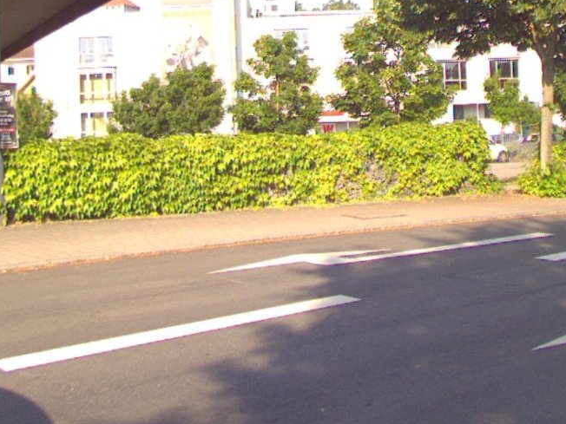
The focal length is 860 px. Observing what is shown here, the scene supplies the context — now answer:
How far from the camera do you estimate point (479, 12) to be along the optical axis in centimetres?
1709

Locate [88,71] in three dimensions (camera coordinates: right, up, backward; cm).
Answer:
(-1800, 1248, -7852)

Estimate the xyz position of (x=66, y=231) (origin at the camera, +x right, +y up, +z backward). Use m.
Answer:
(-2.67, -0.23, -10.69)

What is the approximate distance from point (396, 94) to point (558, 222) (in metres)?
15.3

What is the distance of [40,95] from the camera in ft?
221

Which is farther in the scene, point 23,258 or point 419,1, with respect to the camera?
point 419,1

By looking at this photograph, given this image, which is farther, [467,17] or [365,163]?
[467,17]

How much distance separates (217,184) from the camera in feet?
43.0

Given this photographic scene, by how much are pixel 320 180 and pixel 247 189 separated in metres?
1.42

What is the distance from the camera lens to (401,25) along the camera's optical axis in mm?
16630

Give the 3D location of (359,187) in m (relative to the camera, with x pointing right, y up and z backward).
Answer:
(1.29, 0.41, -14.65)

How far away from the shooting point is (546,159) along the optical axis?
15875mm

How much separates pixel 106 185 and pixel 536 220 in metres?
6.03

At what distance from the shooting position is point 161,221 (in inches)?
463

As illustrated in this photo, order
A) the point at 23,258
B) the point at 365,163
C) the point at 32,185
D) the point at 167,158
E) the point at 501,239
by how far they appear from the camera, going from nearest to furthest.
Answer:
1. the point at 23,258
2. the point at 501,239
3. the point at 32,185
4. the point at 167,158
5. the point at 365,163

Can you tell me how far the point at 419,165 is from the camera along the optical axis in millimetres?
15173

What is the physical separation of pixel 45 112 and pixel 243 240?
198 ft

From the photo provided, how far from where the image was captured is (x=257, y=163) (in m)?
13.4

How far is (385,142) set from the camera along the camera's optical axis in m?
14.7

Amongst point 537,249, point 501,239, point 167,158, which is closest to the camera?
point 537,249

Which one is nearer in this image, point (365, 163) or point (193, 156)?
point (193, 156)

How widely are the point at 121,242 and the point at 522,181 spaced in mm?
9462

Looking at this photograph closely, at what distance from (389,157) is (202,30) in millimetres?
63201
